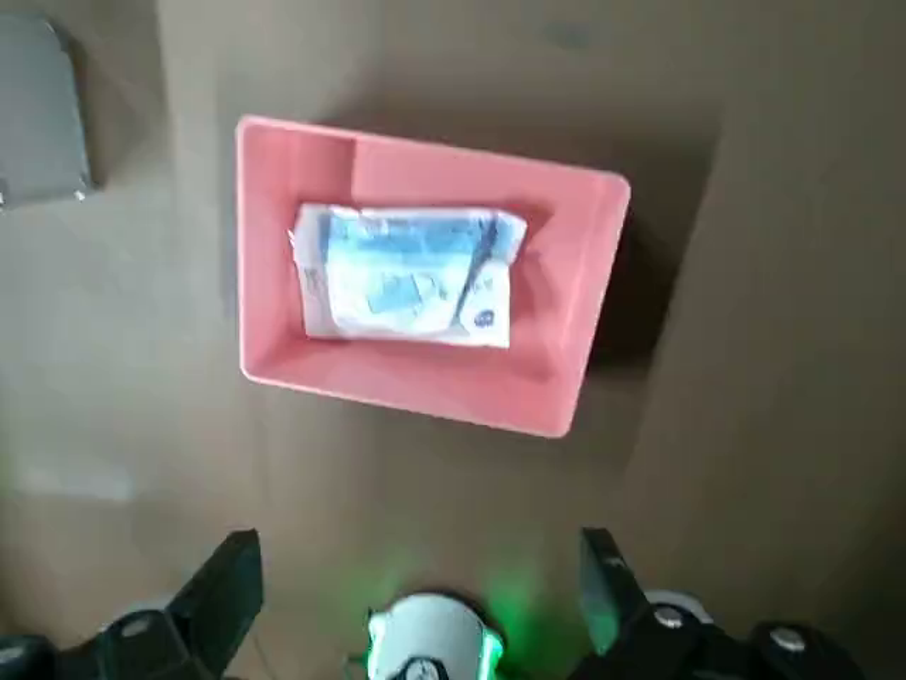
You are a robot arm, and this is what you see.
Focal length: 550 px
From this vantage point, how far off is the pink box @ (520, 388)? Reply in plain English.
The estimated depth of the pink box from the camera is 583 mm.
sideways move needed to align with the pink box? Reply in plain English.
The TCP must translate sideways to align with the pink box, by 76 mm to the right.
